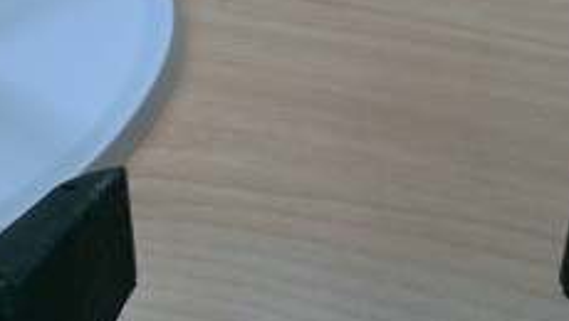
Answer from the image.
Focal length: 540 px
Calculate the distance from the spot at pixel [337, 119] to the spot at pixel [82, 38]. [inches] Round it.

roughly 5 inches

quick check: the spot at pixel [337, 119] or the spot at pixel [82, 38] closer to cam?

the spot at pixel [337, 119]

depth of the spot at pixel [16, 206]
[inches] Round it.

roughly 7 inches

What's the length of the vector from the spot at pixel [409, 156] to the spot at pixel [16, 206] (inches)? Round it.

roughly 5 inches

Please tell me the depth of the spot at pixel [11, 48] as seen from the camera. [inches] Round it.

roughly 9 inches

